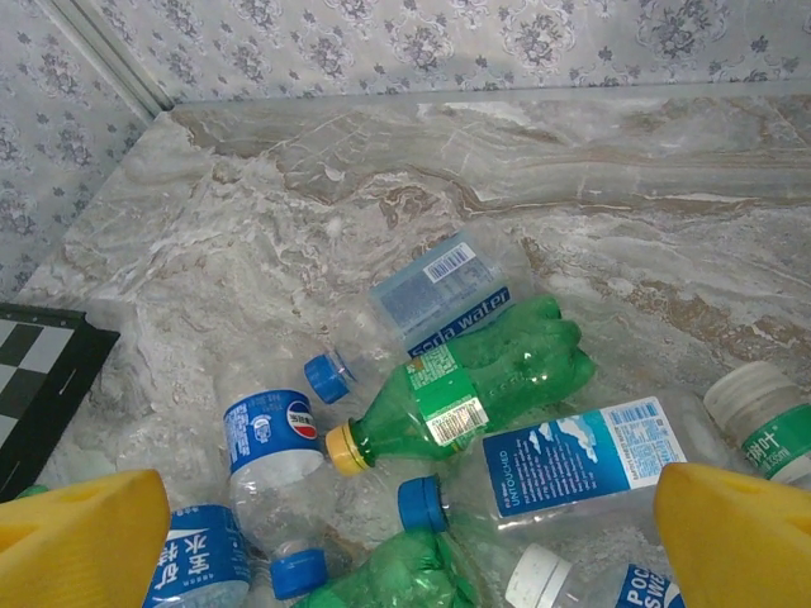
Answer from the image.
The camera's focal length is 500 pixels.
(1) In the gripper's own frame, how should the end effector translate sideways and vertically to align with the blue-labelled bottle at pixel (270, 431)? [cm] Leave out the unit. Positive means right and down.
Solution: -8.2, 12.2
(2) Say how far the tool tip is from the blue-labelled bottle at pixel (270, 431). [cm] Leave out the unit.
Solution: 22.1
